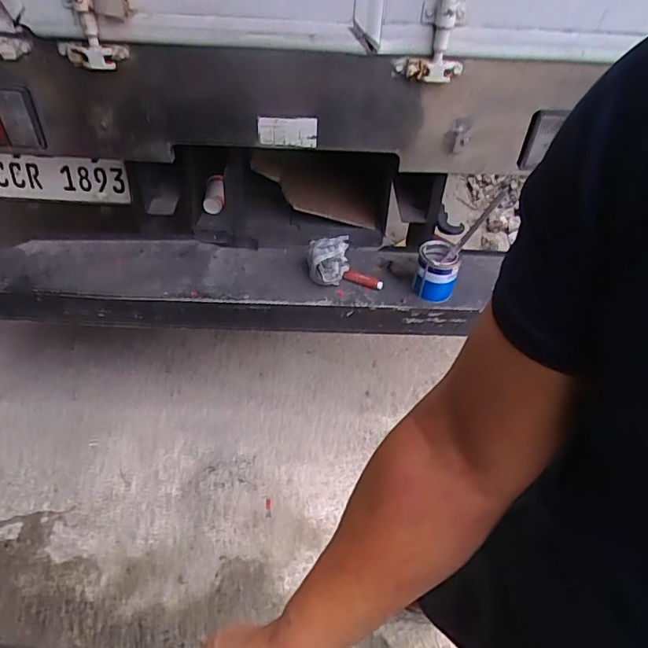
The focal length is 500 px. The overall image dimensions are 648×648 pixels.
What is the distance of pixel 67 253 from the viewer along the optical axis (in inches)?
50.06

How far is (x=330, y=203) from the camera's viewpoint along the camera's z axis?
1.268 m

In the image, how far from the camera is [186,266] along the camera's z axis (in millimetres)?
1259

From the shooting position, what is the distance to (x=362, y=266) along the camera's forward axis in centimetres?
133.4

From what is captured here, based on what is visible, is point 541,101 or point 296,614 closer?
point 296,614

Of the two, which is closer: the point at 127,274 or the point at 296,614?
the point at 296,614

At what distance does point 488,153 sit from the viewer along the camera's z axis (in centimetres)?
109.9

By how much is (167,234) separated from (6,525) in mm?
821

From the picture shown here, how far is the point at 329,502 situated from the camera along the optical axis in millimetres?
1342

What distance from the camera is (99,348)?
1612 mm

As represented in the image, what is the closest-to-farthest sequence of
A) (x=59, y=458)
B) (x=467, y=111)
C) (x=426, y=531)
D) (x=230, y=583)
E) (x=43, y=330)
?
1. (x=426, y=531)
2. (x=467, y=111)
3. (x=230, y=583)
4. (x=59, y=458)
5. (x=43, y=330)

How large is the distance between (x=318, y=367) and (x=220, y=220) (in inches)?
22.26

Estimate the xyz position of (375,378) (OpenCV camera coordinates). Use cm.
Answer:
(16.2, 17.2, 157.6)

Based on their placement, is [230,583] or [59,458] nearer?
[230,583]

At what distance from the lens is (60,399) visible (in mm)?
1489

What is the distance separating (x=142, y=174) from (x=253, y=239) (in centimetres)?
30.7

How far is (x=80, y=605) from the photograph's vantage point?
1131mm

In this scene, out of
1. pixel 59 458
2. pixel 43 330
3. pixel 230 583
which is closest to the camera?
pixel 230 583

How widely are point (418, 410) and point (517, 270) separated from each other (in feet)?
0.460

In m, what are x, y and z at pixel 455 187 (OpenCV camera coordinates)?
(0.594, -0.615, 2.253)

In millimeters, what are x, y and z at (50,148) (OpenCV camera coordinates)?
(-599, -386, 1097)

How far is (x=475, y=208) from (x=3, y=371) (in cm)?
197.0

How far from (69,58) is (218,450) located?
98.0 cm
